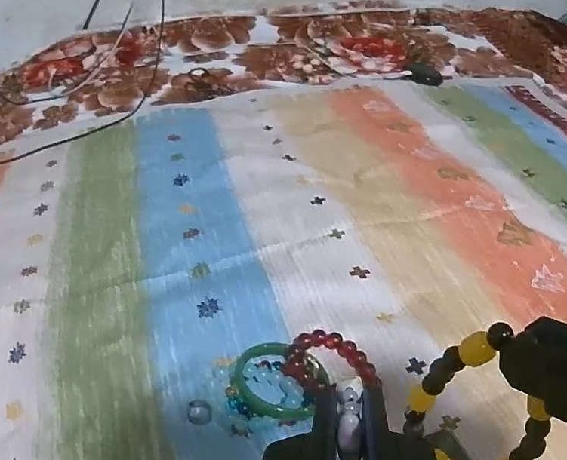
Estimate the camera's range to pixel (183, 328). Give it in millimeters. 385 mm.
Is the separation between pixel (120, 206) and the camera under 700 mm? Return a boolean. True
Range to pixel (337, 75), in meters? 0.851 m.
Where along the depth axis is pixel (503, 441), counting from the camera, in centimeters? 27.6 cm.
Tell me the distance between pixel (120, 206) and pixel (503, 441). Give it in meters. 0.471 m.
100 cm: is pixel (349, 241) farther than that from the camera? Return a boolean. False
